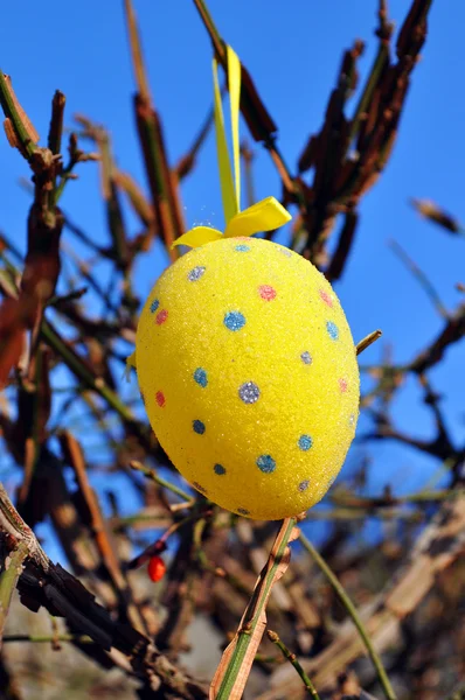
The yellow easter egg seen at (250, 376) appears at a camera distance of 207 mm.
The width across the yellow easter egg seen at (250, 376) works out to 43 mm.
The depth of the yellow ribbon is 244 mm.
